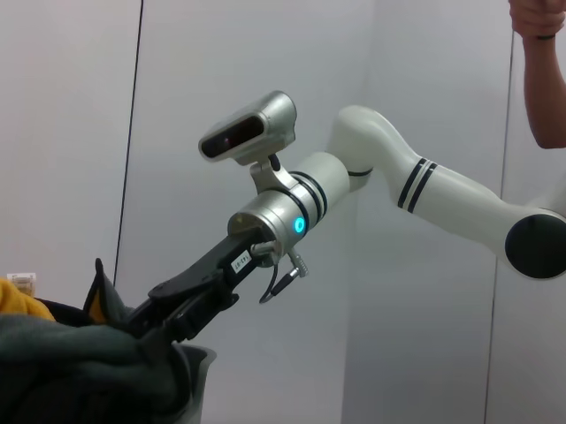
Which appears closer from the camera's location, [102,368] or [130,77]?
[102,368]

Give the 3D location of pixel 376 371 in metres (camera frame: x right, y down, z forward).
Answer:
(0.249, 0.394, 1.360)

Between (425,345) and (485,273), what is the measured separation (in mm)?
236

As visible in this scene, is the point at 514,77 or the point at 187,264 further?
the point at 514,77

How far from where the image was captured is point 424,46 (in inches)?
55.65

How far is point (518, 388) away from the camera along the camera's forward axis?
4.401 ft

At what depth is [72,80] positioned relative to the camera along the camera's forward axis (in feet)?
2.422

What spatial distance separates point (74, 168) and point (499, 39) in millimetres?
1135

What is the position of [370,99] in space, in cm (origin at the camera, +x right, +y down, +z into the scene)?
(24.3, -30.3, 141.3)

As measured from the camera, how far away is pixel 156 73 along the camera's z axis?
91.5cm

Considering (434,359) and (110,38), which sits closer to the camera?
(110,38)

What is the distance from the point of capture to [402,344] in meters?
1.356

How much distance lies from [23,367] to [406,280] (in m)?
1.137

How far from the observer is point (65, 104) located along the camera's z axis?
2.393ft

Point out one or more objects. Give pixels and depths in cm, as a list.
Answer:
- grey-teal cloth (62,372): 34.4 cm
- towel (19,303): 40.3 cm

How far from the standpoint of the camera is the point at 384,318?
4.475 ft

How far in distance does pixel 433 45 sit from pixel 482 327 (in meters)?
0.732

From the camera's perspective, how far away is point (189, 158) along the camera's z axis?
0.918m
